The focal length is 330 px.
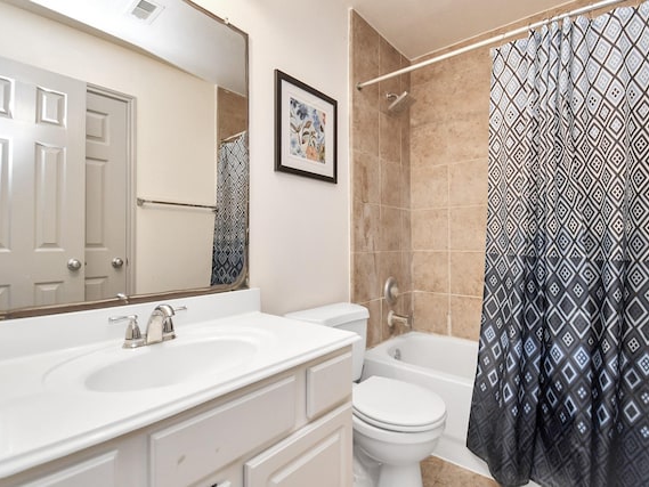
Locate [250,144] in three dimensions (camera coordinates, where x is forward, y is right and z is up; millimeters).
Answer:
(1375, -307, 411)

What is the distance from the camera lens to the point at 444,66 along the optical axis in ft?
7.49

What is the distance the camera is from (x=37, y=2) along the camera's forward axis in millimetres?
867

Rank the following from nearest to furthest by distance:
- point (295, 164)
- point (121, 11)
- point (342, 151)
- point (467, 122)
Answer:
point (121, 11) < point (295, 164) < point (342, 151) < point (467, 122)

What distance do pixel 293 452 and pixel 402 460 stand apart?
0.60 meters

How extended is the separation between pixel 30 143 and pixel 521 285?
1718mm

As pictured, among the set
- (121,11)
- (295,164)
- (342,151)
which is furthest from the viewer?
(342,151)

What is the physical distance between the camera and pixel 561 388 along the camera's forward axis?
1.29 m

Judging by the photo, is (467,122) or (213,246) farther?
(467,122)

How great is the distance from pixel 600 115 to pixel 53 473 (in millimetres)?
1832

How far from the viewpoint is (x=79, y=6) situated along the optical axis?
936 mm

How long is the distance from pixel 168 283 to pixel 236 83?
2.65 ft

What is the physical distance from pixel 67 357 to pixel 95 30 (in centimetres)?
91

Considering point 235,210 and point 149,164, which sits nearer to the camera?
point 149,164

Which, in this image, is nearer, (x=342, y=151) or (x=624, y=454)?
(x=624, y=454)

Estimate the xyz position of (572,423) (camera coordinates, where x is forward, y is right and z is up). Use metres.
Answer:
(1.26, 0.93, -0.68)

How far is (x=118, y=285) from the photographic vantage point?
0.99 metres

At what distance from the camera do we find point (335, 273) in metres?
1.79

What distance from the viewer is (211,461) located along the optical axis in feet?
2.12

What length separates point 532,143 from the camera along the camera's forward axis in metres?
1.43

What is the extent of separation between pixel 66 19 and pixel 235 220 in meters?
0.75

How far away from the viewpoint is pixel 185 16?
3.86 ft

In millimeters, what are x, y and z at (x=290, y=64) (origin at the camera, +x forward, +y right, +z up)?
(1539, -159, 829)
